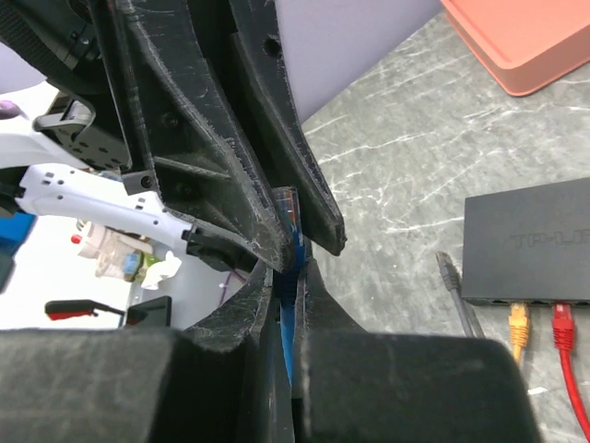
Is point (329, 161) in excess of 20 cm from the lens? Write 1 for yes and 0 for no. 1
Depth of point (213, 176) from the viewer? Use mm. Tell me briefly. Point (213, 176) is at a depth of 123 mm.
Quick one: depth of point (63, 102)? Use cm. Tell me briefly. Point (63, 102) sits 27 cm from the camera.
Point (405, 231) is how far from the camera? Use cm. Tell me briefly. In this image, the depth of point (405, 231) is roughly 42 cm.
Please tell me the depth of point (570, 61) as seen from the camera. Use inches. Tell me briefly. The distance from the camera to point (570, 61) is 14 in.
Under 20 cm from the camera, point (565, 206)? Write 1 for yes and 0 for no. 0
